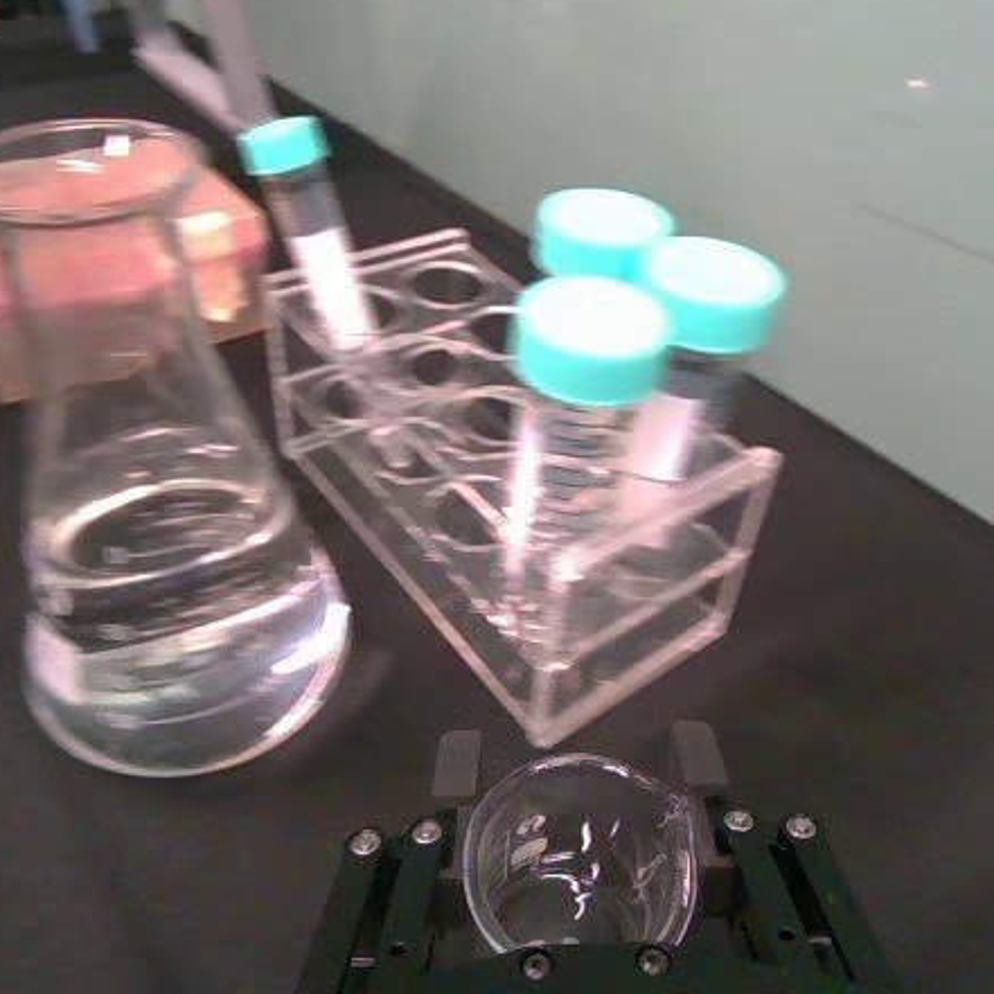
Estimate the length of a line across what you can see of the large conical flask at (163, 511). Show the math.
Actual size ≈ 15.7 cm
Endpoints: (98, 119), (206, 769)
Size in pixels = √((206 − 98)² + (769 − 119)²) = 659 px
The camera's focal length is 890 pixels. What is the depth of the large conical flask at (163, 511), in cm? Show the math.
Depth = focal length × actual size / size in pixels = 890 × 15.7 / 659 = 21.2 cm
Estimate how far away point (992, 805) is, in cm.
24.9
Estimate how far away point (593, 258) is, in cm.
22.3
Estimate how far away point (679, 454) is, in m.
0.232
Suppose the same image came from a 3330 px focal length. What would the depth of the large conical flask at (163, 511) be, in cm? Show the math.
Depth = focal length × actual size / size in pixels = 3330 × 15.7 / 659 = 79.3 cm
